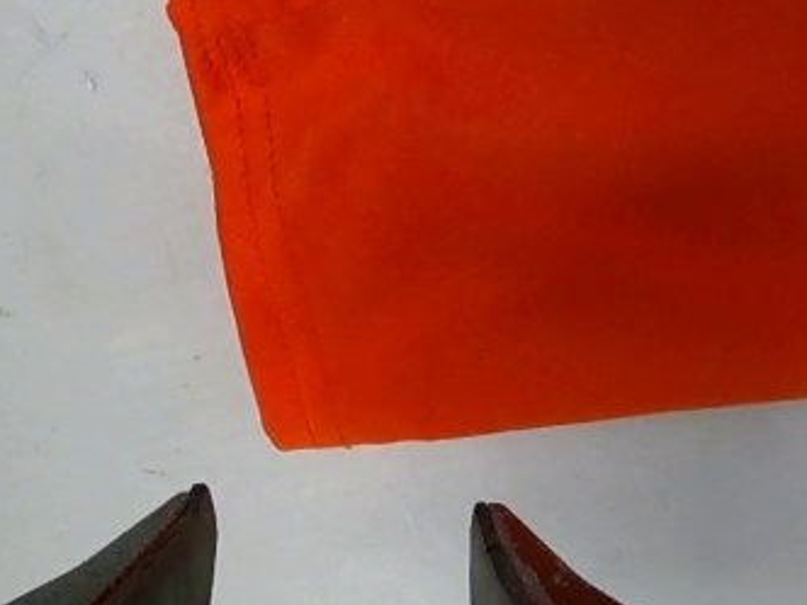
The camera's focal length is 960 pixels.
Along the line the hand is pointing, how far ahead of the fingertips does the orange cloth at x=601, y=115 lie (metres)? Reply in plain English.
The forward offset of the orange cloth at x=601, y=115 from the gripper's fingertips along the tool axis is 0.084 metres.
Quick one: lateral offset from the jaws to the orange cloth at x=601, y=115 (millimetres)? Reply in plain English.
To line the gripper up with the orange cloth at x=601, y=115, it needs to move 49 millimetres right.
